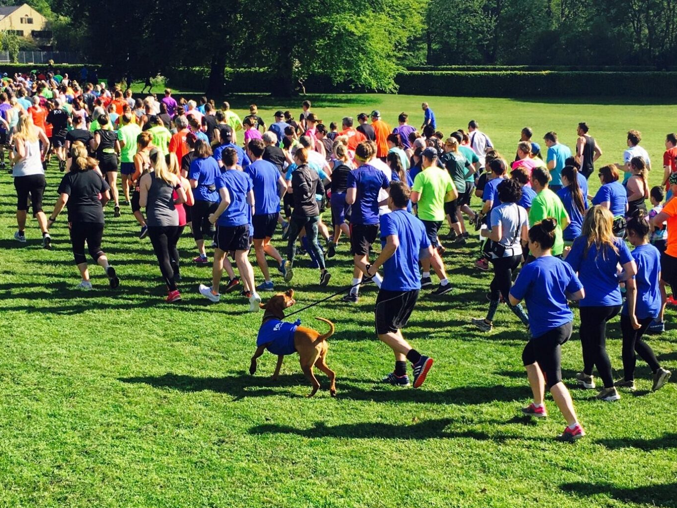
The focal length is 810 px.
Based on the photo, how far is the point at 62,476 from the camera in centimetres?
563

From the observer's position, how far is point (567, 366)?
8318mm

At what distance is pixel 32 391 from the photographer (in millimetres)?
7076

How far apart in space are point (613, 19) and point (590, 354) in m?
72.7

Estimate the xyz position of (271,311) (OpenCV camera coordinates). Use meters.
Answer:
(-0.63, 0.54, 7.57)

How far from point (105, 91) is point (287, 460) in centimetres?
2037

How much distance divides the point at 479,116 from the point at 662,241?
33.7m

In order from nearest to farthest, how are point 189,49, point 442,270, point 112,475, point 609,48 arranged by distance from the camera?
point 112,475 → point 442,270 → point 189,49 → point 609,48

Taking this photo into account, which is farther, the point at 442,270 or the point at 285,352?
the point at 442,270

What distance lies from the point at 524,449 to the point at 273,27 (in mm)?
41393

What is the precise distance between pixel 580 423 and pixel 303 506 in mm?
2708

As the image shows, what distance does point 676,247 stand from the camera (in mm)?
8933

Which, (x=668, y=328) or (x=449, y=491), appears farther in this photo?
(x=668, y=328)

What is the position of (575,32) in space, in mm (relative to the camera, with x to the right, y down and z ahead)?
(20843, -19468, 72963)

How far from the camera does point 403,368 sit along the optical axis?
7588 millimetres

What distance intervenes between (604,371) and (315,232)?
4.84 m

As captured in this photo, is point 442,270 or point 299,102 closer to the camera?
point 442,270

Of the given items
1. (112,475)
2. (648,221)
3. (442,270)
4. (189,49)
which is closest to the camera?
(112,475)

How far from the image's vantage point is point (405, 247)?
7337mm

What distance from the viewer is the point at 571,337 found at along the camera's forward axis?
9397mm

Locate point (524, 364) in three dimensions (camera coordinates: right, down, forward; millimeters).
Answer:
(1520, 902, 6750)

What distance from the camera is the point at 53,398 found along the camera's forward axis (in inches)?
273

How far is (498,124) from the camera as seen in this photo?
3811cm
